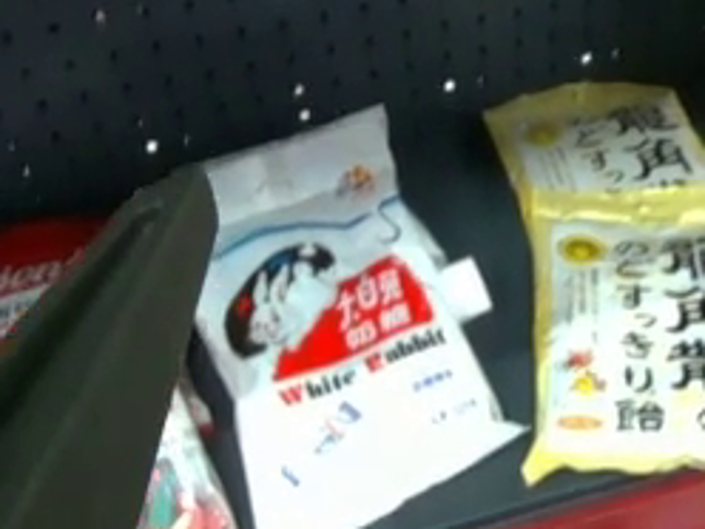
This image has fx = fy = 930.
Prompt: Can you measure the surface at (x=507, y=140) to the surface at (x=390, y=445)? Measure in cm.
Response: It comes to 23.6 centimeters.

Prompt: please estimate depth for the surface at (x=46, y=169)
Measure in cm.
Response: Estimated at 60.9 centimeters.

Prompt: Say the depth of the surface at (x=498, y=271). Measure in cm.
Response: 53.8 centimeters from the camera.

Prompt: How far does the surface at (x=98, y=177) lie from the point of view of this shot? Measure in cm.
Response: Its depth is about 62.0 centimeters.

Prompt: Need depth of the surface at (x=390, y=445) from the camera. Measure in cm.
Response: The depth is 45.7 centimeters.

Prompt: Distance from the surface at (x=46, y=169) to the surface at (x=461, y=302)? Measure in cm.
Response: Close to 27.6 centimeters.

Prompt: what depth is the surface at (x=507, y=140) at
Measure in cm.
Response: 60.1 centimeters, roughly.

